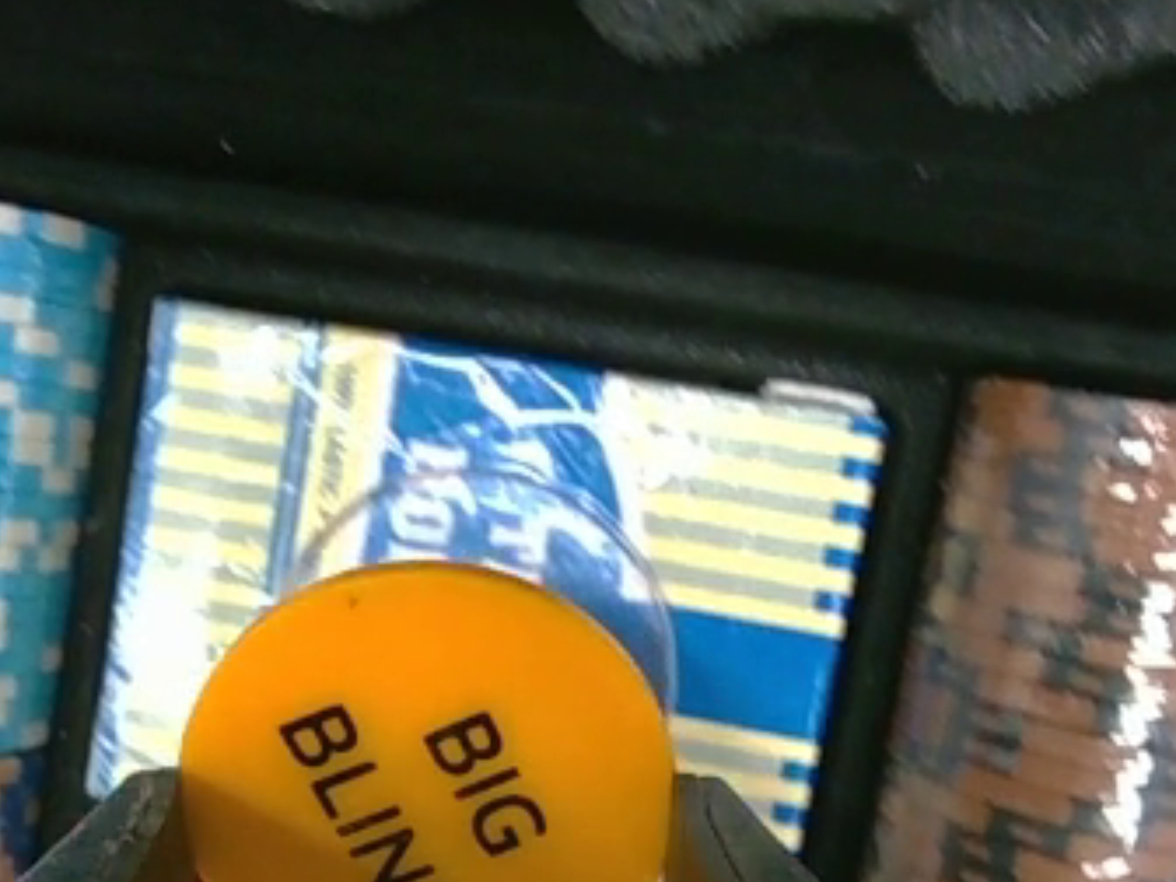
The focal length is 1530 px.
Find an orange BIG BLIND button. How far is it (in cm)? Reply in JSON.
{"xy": [421, 743], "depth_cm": 14.0}
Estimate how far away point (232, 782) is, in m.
0.141
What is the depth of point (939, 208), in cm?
16.0
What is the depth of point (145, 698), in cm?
19.5
